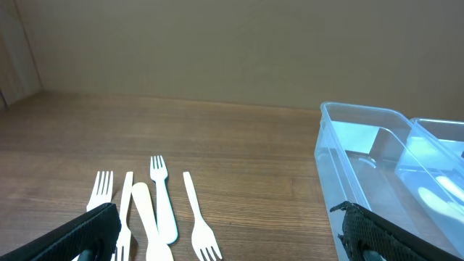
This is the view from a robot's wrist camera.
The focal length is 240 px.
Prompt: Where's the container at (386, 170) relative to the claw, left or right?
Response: right

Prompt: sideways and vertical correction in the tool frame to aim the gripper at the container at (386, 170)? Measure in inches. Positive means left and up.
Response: [-10.6, -6.7]

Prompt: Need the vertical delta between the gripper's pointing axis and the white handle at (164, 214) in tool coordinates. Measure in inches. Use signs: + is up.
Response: -5.9

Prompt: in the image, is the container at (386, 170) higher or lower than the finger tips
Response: higher

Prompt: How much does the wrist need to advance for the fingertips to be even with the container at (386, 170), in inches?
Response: 10.5

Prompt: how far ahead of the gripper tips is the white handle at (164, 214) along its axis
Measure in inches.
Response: 5.7

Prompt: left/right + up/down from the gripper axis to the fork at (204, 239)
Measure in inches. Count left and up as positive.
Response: [1.3, -6.2]

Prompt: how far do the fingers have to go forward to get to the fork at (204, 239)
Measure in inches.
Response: 4.6

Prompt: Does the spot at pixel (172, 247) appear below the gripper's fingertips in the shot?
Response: yes

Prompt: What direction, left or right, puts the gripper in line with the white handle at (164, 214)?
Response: left

